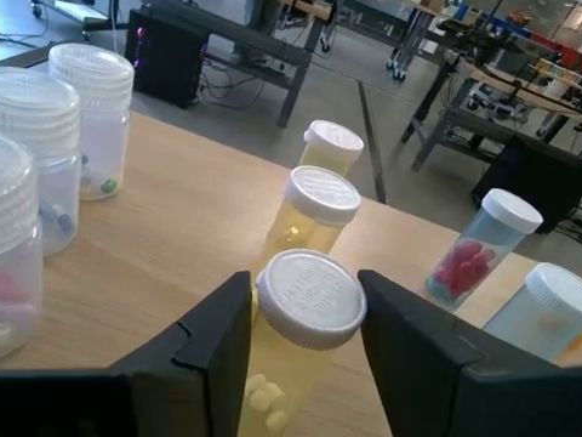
<question>What is the fingertip distance to the yellow medicine bottle at (311, 298)?</question>
<answer>1.8 centimetres away.</answer>
